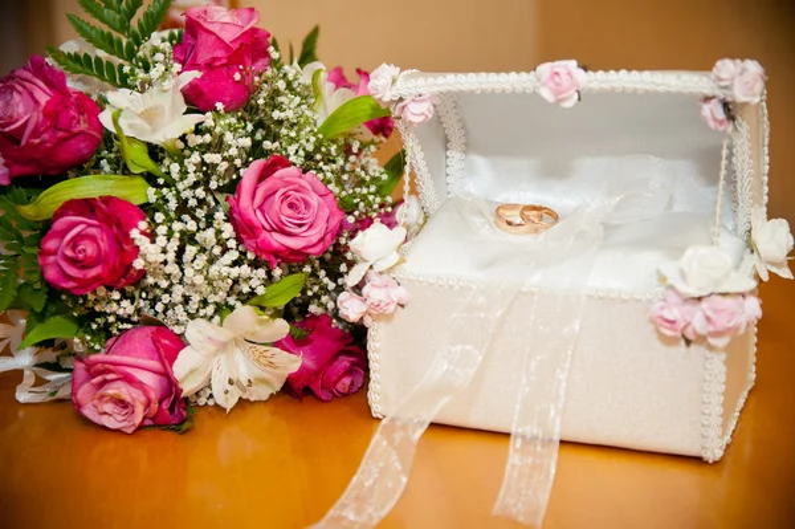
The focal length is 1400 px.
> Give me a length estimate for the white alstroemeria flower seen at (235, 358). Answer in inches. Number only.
2.2
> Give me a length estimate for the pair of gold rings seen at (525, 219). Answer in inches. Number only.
1.2
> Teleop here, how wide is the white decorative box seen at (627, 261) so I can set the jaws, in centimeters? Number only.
17.6
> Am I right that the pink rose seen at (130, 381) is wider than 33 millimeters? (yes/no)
Yes
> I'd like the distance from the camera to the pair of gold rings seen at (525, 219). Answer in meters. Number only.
0.649
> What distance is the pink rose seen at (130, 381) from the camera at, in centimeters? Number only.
62.3
